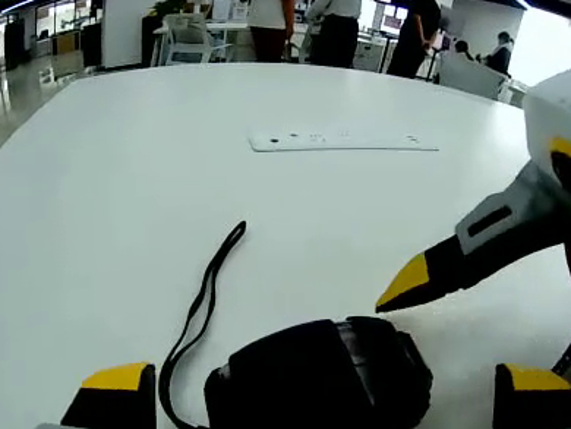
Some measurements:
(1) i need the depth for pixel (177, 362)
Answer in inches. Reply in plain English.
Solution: In camera coordinates, pixel (177, 362) has a depth of 6.1 in.
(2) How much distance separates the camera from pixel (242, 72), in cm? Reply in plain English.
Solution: The camera is separated from pixel (242, 72) by 72.6 cm.
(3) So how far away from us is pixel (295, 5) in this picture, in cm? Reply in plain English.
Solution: Looking through the camera, pixel (295, 5) is about 216.1 cm away.
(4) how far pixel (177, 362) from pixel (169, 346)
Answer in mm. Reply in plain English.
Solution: A straight line from pixel (177, 362) to pixel (169, 346) would be 12 mm long.
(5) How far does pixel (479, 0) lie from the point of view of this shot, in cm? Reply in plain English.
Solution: Looking through the camera, pixel (479, 0) is about 445.0 cm away.
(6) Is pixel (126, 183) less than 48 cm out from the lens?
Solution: Yep.
